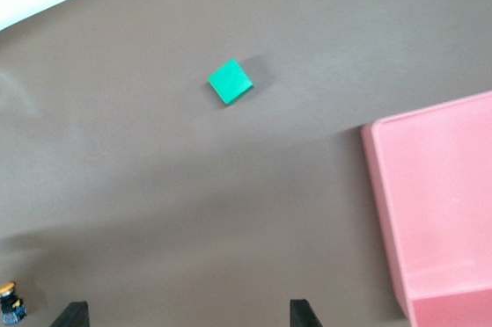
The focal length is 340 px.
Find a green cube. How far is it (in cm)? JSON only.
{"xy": [229, 80], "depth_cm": 49.8}
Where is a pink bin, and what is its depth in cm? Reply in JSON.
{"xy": [430, 153], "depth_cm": 51.1}
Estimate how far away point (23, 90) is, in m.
0.61
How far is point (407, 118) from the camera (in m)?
0.51
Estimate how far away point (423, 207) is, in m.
0.53
